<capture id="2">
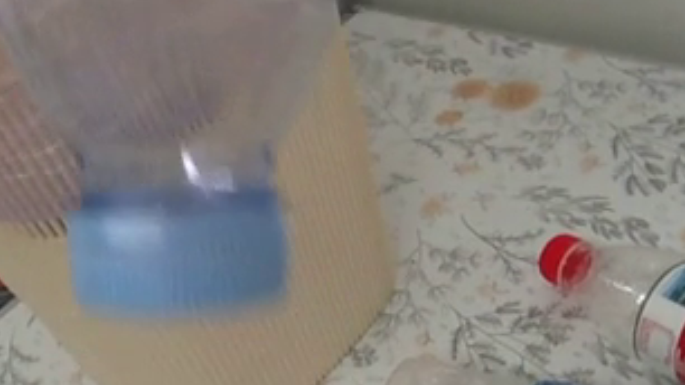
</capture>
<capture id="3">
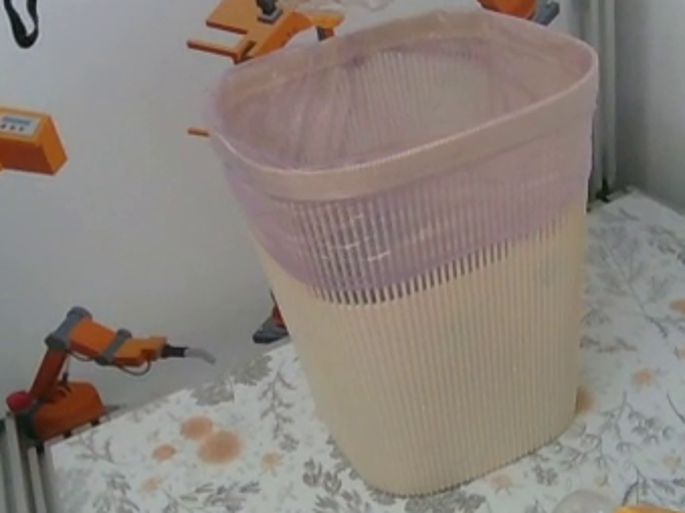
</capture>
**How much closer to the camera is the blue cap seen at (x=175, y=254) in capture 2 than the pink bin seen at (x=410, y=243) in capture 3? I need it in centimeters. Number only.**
35.2

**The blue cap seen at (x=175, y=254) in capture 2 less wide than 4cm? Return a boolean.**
true

